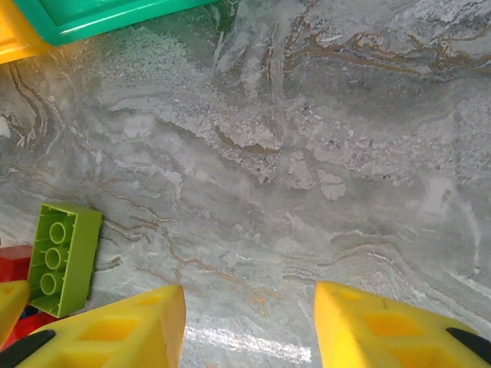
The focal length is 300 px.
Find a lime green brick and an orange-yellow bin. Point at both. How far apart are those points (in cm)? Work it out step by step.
Lime green brick: pixel (67, 234), depth ≈ 18.1 cm
Orange-yellow bin: pixel (21, 42), depth ≈ 17.9 cm
Offset across the image ≈ 11.9 cm
Depth offset = 18.1 − 17.9 = 0.2 cm
Straight-line distance = √(offset across the image² + depth offset²) = √(11.9² + 0.2²) = 11.9 cm
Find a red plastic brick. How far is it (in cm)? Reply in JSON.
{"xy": [14, 257], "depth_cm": 18.6}
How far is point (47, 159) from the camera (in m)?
0.217
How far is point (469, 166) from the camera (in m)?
0.131
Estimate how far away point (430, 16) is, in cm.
13.9
